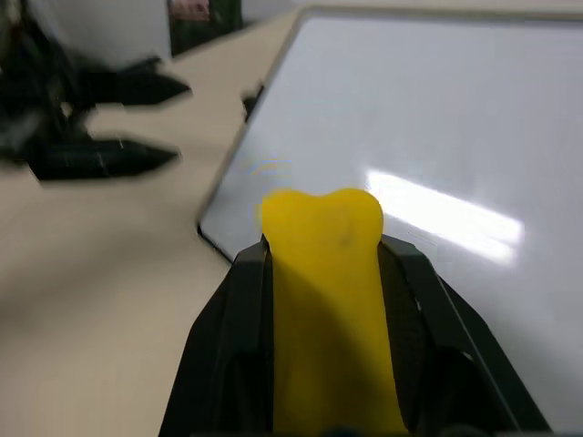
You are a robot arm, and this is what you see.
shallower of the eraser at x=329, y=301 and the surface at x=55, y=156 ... The eraser at x=329, y=301
